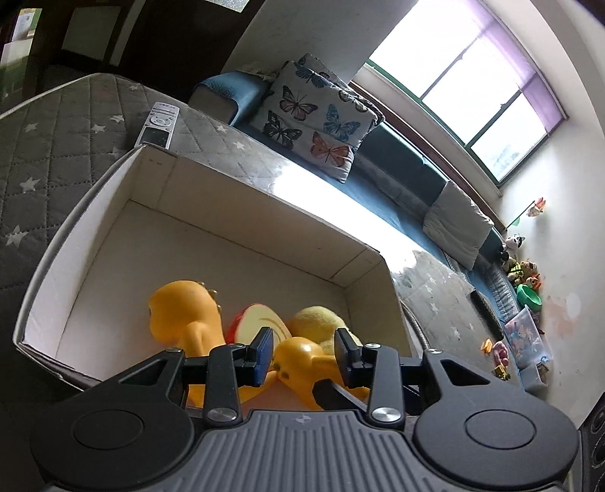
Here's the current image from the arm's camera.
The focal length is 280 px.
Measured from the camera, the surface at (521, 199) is 214 cm away.
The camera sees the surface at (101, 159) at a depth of 24 cm.
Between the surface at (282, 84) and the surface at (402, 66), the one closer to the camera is the surface at (282, 84).
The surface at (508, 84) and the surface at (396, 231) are 271 cm apart.
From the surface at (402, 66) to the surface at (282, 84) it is 139 cm.
